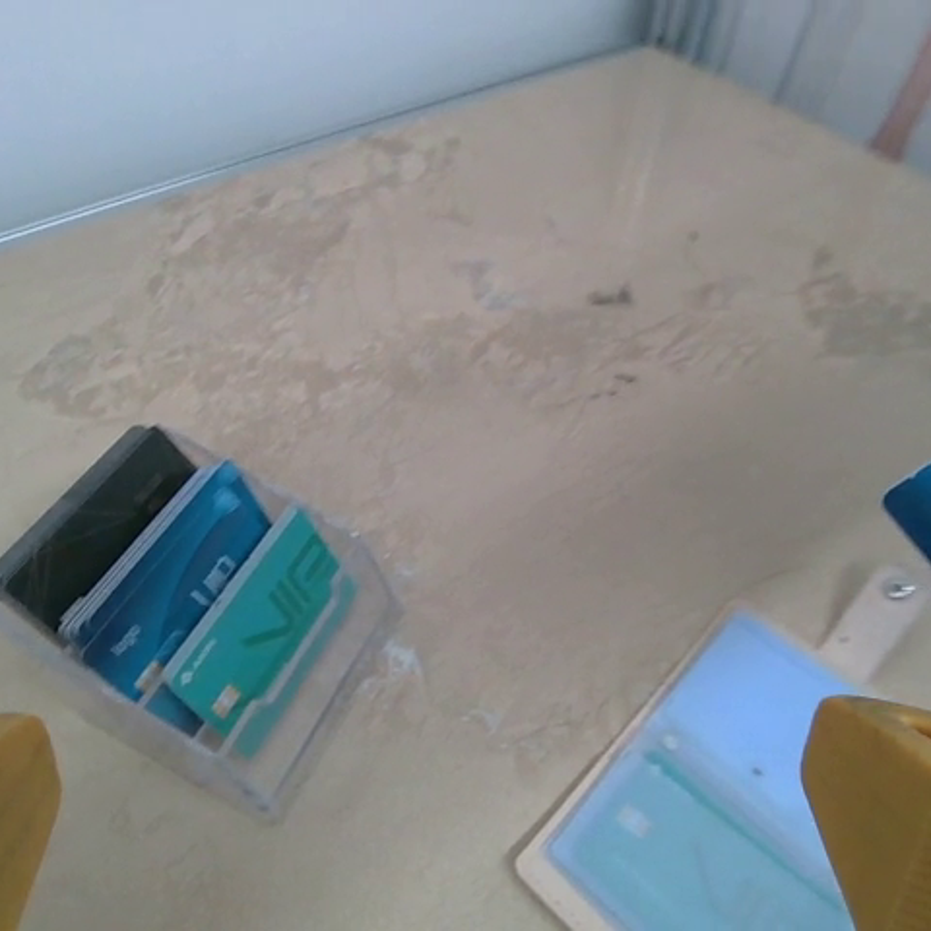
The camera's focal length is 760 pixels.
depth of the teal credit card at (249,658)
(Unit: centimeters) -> 29.0 cm
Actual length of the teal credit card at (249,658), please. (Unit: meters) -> 0.085 m
